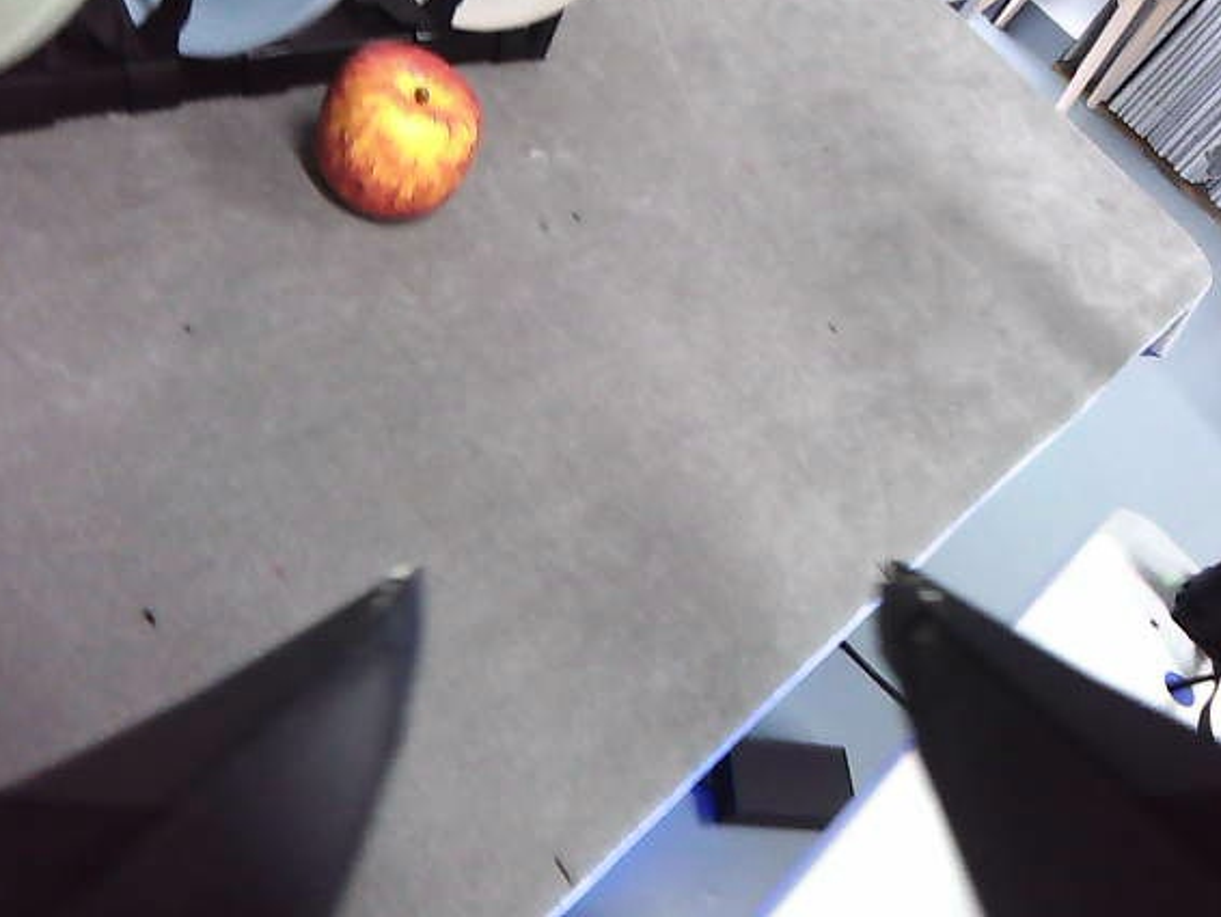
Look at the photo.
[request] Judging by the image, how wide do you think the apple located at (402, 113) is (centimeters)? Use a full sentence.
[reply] The apple located at (402, 113) measures 6.7cm across.
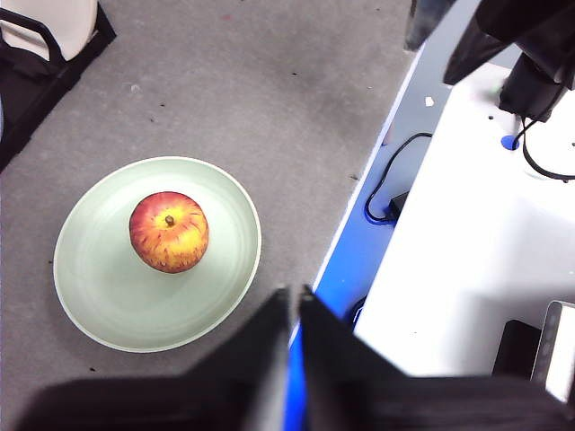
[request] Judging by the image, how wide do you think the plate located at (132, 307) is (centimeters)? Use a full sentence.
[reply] The plate located at (132, 307) measures 20.1cm across.
